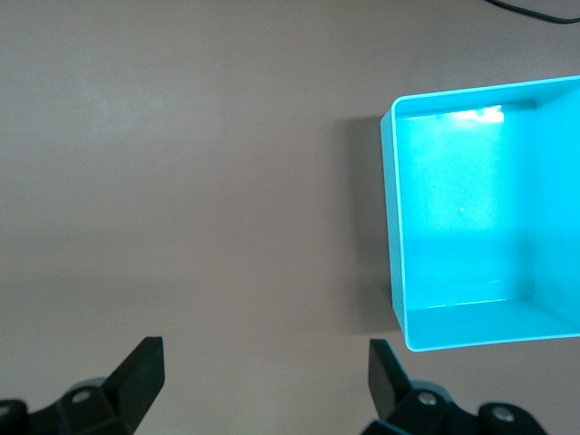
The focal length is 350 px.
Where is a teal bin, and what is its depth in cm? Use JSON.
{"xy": [482, 160], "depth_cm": 51.0}
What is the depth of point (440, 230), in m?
0.53
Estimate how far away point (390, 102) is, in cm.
50.1
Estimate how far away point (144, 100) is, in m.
0.51
